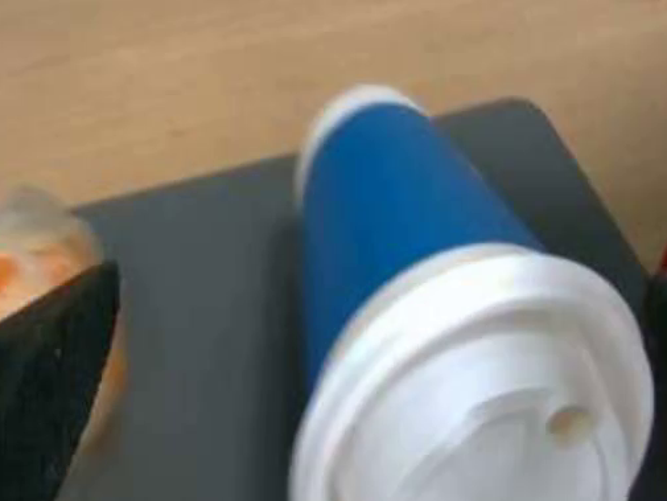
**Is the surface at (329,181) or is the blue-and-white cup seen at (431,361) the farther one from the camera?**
the surface at (329,181)

